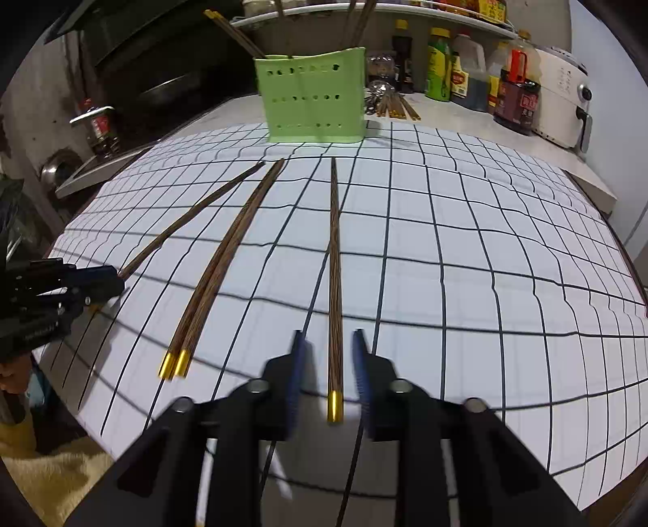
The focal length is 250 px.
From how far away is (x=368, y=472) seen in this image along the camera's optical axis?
0.090 m

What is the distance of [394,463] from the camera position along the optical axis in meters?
0.091

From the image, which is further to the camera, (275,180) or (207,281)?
(275,180)

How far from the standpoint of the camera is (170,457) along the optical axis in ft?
0.122

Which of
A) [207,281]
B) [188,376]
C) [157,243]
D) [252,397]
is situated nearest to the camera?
[252,397]

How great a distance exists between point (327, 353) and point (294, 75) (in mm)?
317

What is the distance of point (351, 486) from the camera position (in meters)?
0.086

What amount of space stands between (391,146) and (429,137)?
89mm

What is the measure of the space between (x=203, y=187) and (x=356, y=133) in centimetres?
21.2

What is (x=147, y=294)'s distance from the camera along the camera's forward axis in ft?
0.535

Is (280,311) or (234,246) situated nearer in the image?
(280,311)

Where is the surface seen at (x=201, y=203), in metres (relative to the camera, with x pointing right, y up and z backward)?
(-0.134, 0.078, -0.234)

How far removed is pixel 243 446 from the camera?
0.046 m

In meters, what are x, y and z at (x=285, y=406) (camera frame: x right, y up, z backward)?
(-0.012, -0.037, -0.063)

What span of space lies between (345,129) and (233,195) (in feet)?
0.570

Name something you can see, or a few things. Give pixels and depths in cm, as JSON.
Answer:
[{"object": "green holder", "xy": [312, 101], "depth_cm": 26.6}]

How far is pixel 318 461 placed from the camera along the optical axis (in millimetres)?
95

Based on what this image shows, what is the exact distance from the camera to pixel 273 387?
2.78 inches
